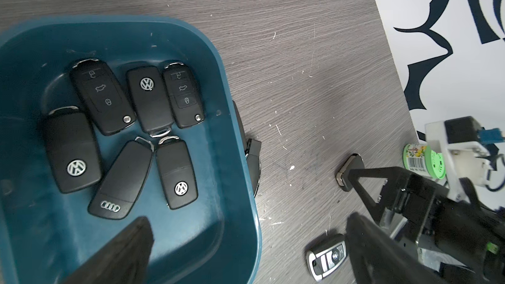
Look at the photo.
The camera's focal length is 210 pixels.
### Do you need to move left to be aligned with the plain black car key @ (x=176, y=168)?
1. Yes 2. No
1

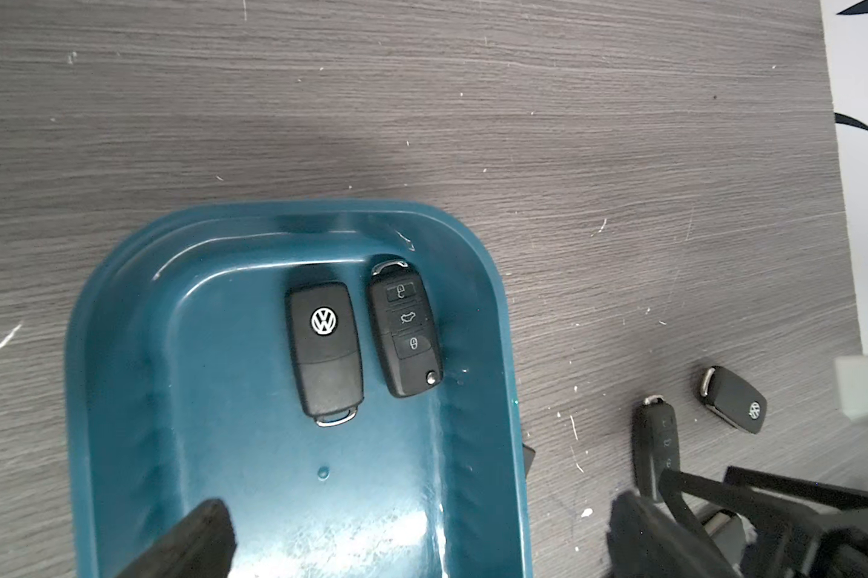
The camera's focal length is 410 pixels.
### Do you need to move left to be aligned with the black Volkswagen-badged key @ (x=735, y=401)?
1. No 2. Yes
1

